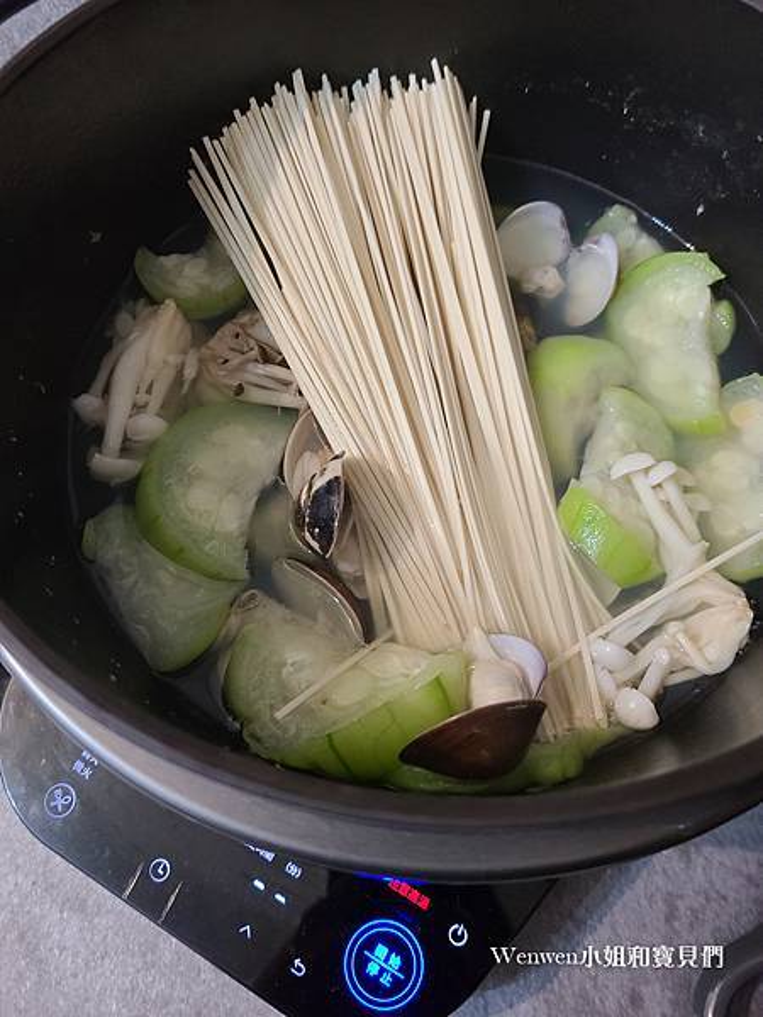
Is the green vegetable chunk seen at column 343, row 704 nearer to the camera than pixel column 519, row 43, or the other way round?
It looks like the green vegetable chunk seen at column 343, row 704 is nearer.

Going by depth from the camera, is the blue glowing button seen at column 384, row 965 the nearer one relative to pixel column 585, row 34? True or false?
true

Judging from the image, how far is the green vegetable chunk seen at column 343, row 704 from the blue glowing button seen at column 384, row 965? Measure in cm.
Close to 7.3 cm.

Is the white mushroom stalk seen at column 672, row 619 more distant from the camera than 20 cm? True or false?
true

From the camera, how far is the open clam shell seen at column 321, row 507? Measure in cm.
42.6 cm, roughly.

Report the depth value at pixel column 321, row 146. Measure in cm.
The camera is 48.0 cm from pixel column 321, row 146.

